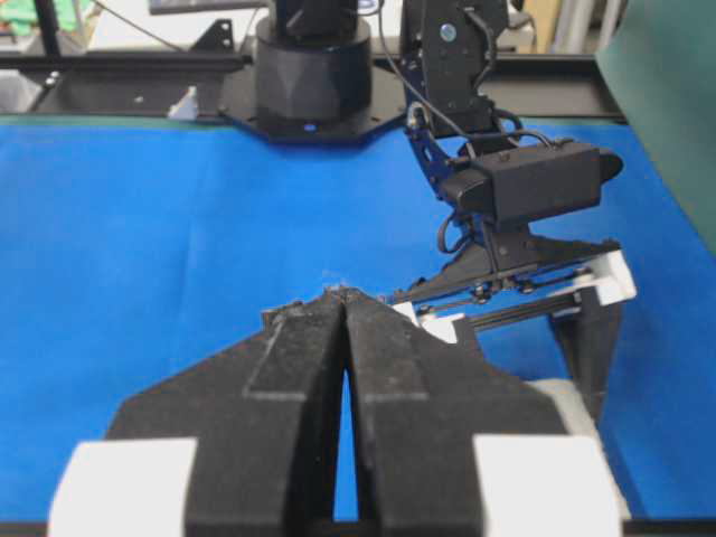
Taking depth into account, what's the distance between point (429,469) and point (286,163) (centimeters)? 66.7 cm
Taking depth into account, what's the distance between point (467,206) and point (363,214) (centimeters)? 27.3 cm
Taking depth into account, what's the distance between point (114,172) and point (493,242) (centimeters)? 42.7 cm
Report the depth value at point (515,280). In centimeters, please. 42.3 cm
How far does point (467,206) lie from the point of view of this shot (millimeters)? 390 mm
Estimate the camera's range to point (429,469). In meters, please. 0.070 m
